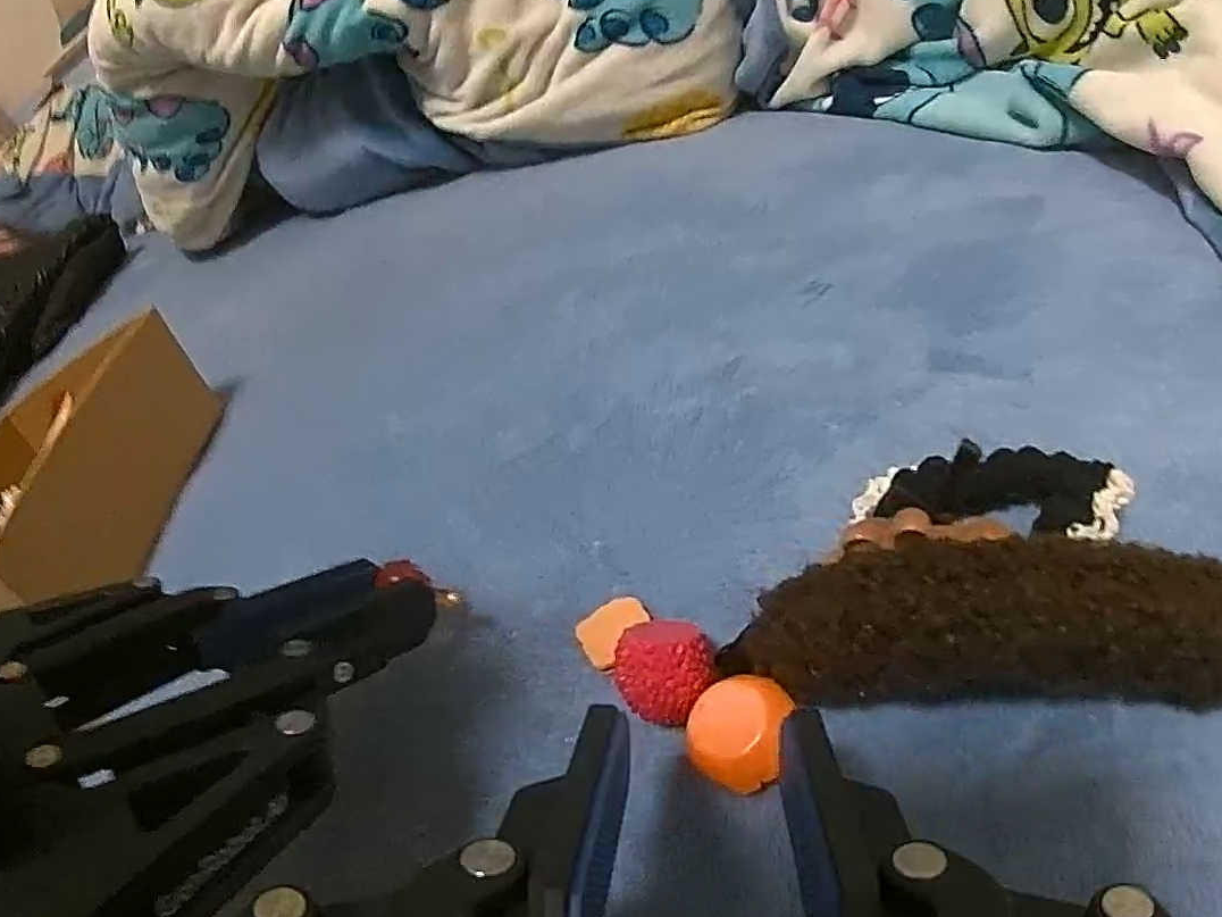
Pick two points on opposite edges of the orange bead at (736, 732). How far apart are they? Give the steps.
Physical size ≈ 2.4 cm
Endpoints: (724, 785), (749, 676)
Apparent size = √((749 - 724)² + (785 - 676)²) = 112 px
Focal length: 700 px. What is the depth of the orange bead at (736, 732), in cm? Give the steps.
Distance = focal length · physical size / apparent size = 700 · 2.4 / 112 = 15.0 cm
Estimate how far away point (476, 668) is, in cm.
18.6
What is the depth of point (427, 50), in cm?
37.7
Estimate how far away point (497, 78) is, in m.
0.397
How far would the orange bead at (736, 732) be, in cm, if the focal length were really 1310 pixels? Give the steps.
Distance = focal length · physical size / apparent size = 1310 · 2.4 / 112 = 28.1 cm
